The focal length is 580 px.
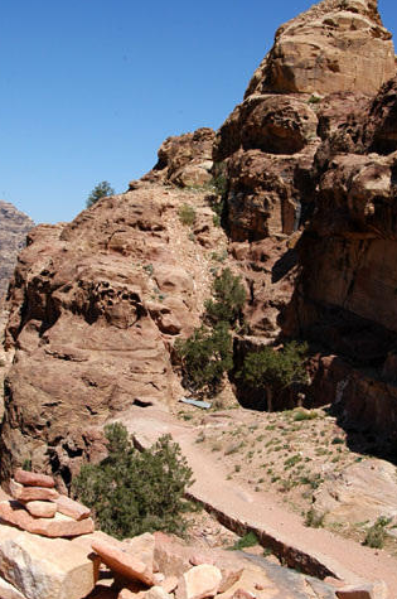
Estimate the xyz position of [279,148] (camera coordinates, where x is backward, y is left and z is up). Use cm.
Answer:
(-3441, -474, 890)

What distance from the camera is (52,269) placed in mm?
29984

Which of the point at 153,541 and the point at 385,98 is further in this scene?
the point at 385,98

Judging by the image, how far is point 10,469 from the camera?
22.2m

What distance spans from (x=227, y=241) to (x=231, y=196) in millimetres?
2876

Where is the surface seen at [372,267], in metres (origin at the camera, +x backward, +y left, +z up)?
(-23.55, -6.96, 1.26)

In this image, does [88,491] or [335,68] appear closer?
[88,491]

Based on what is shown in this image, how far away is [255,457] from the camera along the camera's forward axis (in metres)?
19.0

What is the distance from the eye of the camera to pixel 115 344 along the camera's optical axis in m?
25.0

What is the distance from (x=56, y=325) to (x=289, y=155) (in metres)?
16.7

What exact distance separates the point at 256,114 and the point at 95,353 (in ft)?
61.4

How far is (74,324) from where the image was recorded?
84.6ft

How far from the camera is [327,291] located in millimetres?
26777

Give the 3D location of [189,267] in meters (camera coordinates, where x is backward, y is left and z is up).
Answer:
(-32.52, 0.50, 1.76)

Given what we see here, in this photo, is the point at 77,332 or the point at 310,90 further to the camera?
the point at 310,90

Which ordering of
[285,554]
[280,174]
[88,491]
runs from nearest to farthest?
[285,554], [88,491], [280,174]

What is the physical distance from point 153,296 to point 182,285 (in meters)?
2.06

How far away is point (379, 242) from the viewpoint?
22.9 m

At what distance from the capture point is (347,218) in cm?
2380

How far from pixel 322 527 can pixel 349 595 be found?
5091 millimetres

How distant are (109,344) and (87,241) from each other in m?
7.96

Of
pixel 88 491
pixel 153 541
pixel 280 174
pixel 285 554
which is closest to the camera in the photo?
pixel 153 541

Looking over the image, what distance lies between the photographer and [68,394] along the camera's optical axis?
2306 cm
